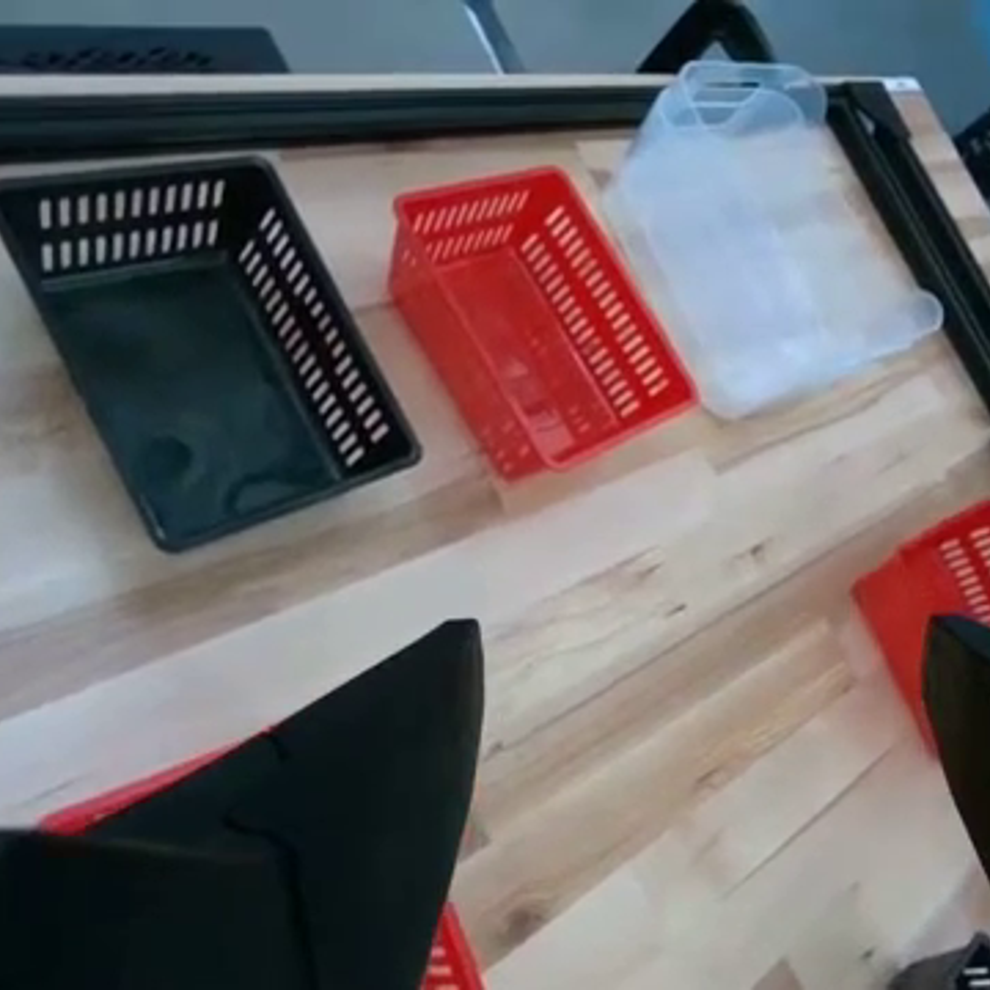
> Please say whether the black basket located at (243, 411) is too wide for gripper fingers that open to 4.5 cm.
yes
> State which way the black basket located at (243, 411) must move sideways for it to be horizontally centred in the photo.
right
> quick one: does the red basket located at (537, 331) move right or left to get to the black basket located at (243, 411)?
left
